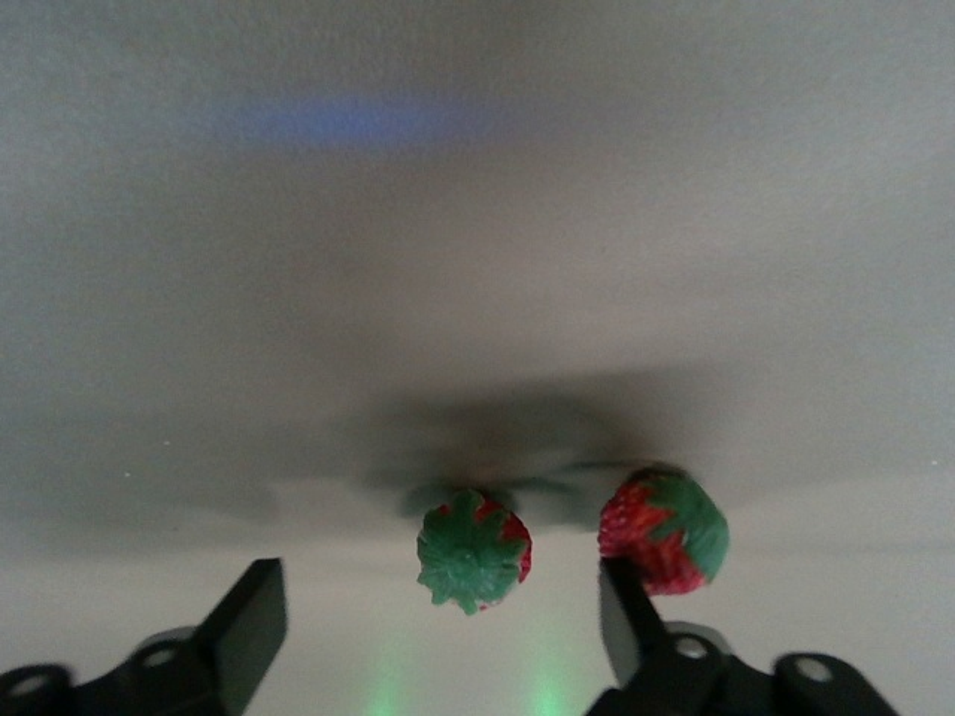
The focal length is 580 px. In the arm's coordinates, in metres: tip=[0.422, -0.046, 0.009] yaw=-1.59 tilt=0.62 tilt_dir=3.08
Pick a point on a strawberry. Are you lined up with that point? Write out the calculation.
Strawberry: at (661, 522)
Spot straight below the gripper: (443, 570)
Error right in the image ~ 0.056 m
Error up in the image ~ 0.027 m
Image right, in the arm's axes = (cos(yaw), sin(yaw)) = (cos(-1.59), sin(-1.59)) = (-0.019, -1.000)
Image up, in the arm's axes = (-sin(yaw), cos(yaw)) = (1.000, -0.019)
Move = error right * image right + error up * image up = 0.056 * (-0.019, -1.000) + 0.027 * (1.000, -0.019) = (0.026, -0.057) m
Target = tip + move = (0.422, -0.046) + (0.026, -0.057) = (0.448, -0.103) m
Length of the move = sqrt(0.026**2 + (-0.057)**2) = 0.063 m
Lined up (within 0.02 m)? 0.063 >= 0.02, so no
